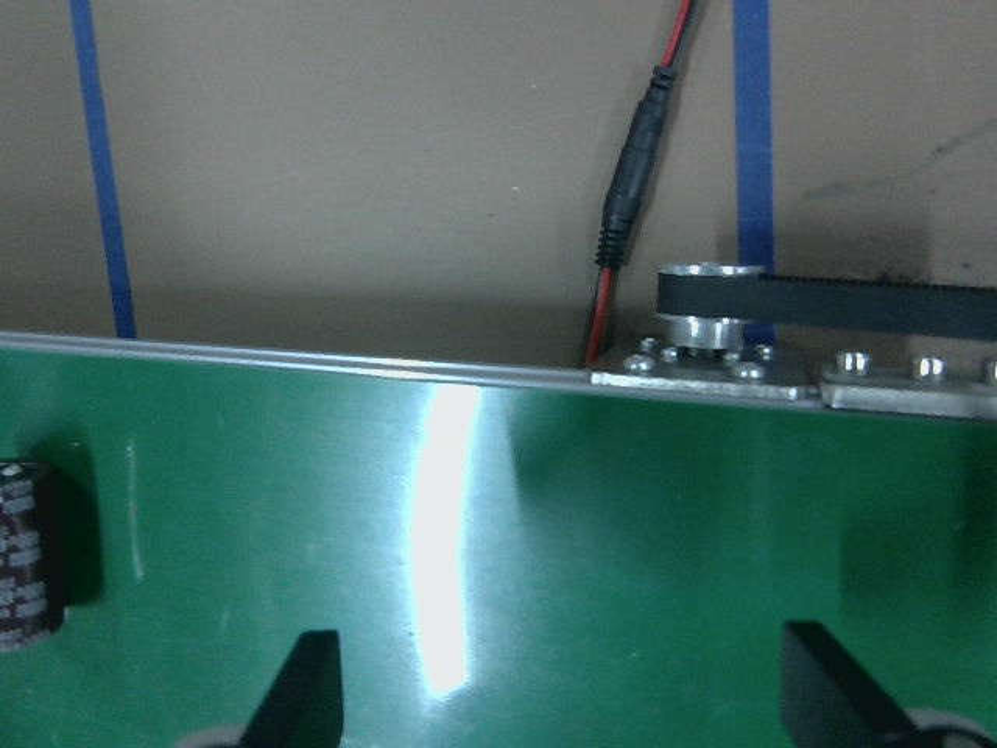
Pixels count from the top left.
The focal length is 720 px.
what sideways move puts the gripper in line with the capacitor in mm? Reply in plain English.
Centering the tool tip on the capacitor calls for a sideways translation of 154 mm to the left.

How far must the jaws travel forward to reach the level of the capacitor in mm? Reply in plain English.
Depth-wise, along the approach, the capacitor lies in front of the fingers by 57 mm.

